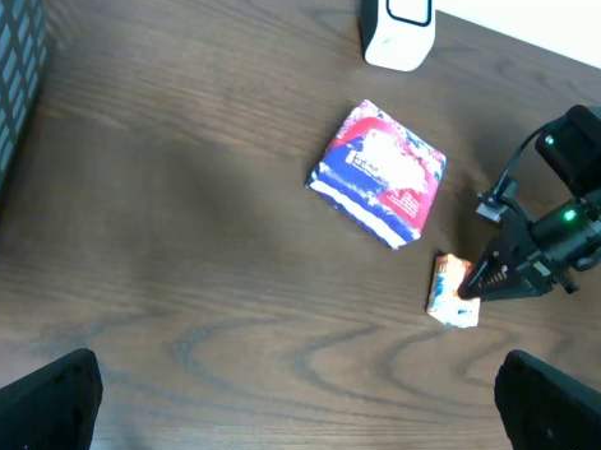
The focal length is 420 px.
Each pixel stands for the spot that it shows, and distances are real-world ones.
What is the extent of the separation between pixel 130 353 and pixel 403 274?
302 millimetres

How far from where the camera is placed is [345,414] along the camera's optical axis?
15.90 inches

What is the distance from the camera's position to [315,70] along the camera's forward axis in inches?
21.31

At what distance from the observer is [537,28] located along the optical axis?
71.2 centimetres

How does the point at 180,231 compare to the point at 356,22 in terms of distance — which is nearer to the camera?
the point at 180,231

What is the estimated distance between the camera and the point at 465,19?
701 mm

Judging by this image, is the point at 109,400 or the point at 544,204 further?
the point at 544,204

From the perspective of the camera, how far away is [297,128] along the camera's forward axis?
1.638 ft

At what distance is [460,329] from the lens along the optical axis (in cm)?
48.7

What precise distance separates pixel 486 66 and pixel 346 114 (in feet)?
1.02

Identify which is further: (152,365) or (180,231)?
(180,231)

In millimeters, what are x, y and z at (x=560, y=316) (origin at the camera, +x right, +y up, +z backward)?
(350, -124, -555)

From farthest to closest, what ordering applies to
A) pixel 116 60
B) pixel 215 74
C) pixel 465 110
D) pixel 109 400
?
pixel 465 110, pixel 215 74, pixel 116 60, pixel 109 400

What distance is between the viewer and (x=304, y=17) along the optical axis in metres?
0.57

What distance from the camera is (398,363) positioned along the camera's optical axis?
443 millimetres

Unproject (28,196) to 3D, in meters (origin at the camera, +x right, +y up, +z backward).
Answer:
(-0.243, 0.025, -0.366)

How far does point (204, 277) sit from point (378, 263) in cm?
19.8

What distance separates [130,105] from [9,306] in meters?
0.22

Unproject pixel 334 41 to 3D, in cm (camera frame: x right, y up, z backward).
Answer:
(4.7, 25.4, -57.3)

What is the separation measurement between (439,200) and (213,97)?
312 mm

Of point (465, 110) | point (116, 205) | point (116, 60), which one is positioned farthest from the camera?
point (465, 110)

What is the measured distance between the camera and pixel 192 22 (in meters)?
0.50

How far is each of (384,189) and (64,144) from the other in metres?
0.33
